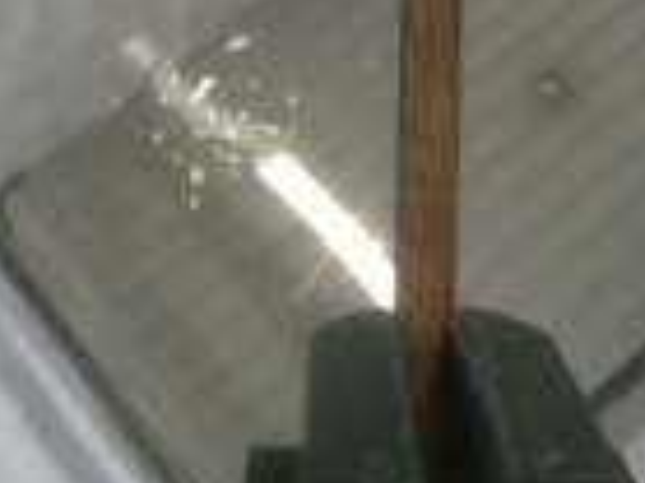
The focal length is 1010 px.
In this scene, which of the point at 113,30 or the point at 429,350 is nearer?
the point at 429,350

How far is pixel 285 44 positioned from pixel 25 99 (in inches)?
2.70

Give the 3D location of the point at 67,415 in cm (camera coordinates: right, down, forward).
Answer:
(-5.9, 4.1, 23.3)

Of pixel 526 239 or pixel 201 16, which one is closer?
pixel 526 239

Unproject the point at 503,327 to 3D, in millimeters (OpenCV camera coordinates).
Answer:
(16, 8, 89)

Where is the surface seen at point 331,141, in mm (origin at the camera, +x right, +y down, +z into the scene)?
(2, -25, 257)

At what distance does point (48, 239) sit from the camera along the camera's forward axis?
25.2 cm

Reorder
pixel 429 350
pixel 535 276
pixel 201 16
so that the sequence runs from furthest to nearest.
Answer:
pixel 201 16
pixel 535 276
pixel 429 350

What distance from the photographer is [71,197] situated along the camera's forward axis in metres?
0.257

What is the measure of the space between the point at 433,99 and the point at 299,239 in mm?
159

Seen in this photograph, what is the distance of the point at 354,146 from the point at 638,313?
80mm

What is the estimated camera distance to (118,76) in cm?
26.2

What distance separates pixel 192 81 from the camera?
0.268m

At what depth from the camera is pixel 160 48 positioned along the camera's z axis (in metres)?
0.266

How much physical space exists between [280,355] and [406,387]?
153 mm

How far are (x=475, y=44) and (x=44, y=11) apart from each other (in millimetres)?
108

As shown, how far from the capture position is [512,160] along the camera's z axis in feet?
0.816

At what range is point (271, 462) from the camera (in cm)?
8.2

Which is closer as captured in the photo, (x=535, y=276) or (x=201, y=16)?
(x=535, y=276)

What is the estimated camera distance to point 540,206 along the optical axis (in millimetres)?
243

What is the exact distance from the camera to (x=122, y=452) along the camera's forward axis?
0.227 metres

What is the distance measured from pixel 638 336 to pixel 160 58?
0.139 metres

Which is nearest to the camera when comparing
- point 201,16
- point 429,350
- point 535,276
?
point 429,350
